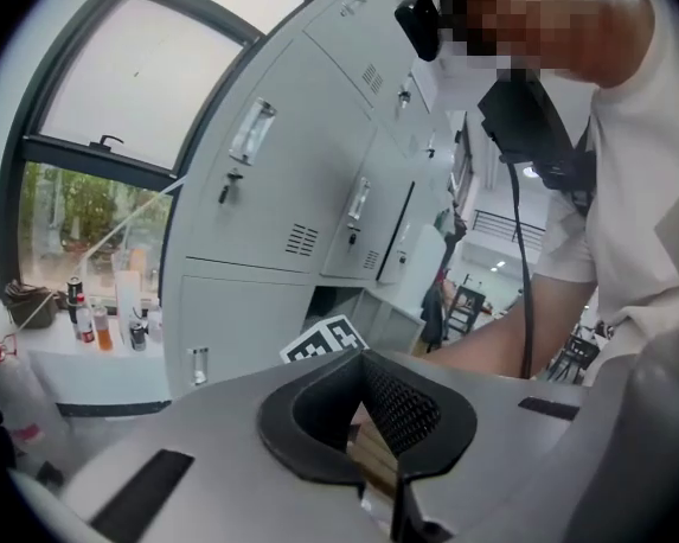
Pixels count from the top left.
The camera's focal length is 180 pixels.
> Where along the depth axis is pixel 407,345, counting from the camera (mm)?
501
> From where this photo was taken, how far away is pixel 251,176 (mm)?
260
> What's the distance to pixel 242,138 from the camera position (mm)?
222
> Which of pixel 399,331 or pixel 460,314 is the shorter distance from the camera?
pixel 399,331
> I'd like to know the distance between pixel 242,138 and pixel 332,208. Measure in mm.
237
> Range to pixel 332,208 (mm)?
405
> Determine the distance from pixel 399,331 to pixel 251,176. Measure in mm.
548
